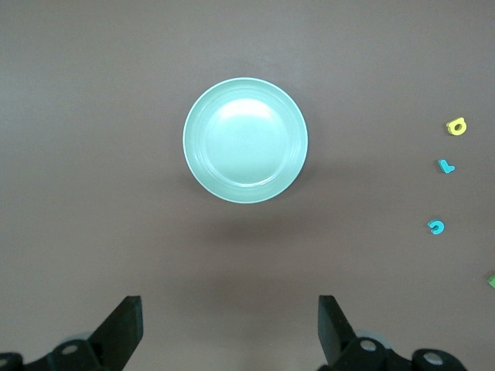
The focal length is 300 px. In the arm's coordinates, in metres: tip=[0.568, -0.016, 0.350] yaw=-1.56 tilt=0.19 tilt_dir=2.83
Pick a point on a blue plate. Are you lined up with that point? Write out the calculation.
Blue plate: pixel (244, 139)
Spot straight below the gripper: (256, 171)
Offset right in the picture ≈ -0.017 m
Offset up in the picture ≈ 0.053 m
Picture right, in the arm's axes = (cos(yaw), sin(yaw)) = (cos(-1.56), sin(-1.56)) = (0.011, -1.000)
Picture up, in the arm's axes = (-sin(yaw), cos(yaw)) = (1.000, 0.011)
Move = offset right × picture right + offset up × picture up = -0.017 × (0.011, -1.000) + 0.053 × (1.000, 0.011) = (0.053, 0.018) m
Target = tip + move = (0.568, -0.016) + (0.053, 0.018) = (0.621, 0.002) m
Distance to move = √(0.053² + 0.018²) = 0.056 m
Lined up (within 0.02 m)? 0.056 ≥ 0.02, so no
